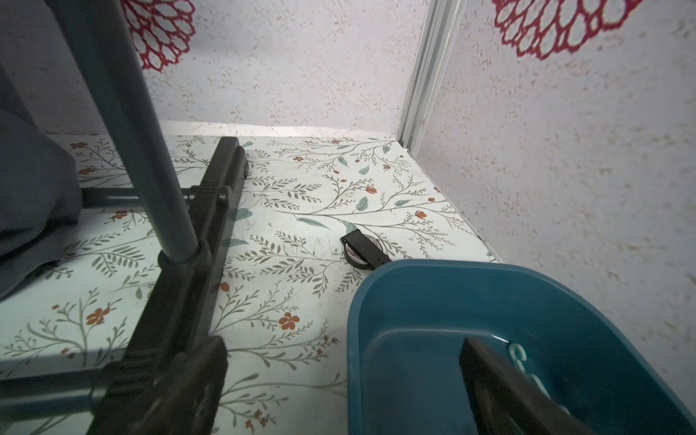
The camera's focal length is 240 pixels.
What's the spatial distance between the surface at x=621, y=140 and the surface at x=625, y=103? I need it in inches. 1.2 inches
How far is the surface at x=185, y=403 from me, looking through this camera? I need it in inches. 2.8 inches
Is the surface at x=625, y=103 more in the foreground than the surface at x=246, y=110? Write 1 for yes and 0 for no. 1
Who's farther from the camera here, the surface at x=514, y=167 or the surface at x=497, y=295? the surface at x=514, y=167
